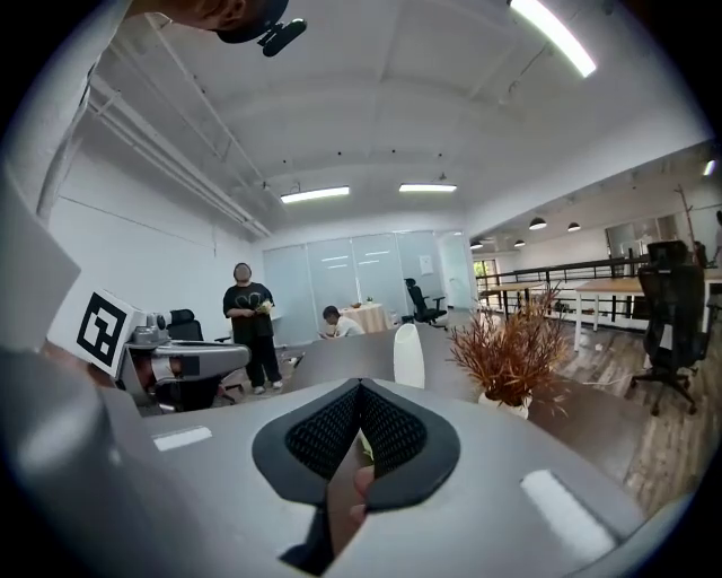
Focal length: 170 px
The surface at column 291, row 332 lies at roughly 3.73 m from the camera.
The 3D distance between the surface at column 234, row 259 and the surface at column 343, row 203 comes to 2.72 m.
The image puts the surface at column 234, row 259 at a depth of 2.87 m.
The scene depth at the surface at column 289, row 245 is 3.71 m.
The depth of the surface at column 354, row 300 is 3.84 m.
The range from the camera to the surface at column 461, row 277 is 4.13 m.
The surface at column 443, row 320 has a depth from the camera of 3.75 m.
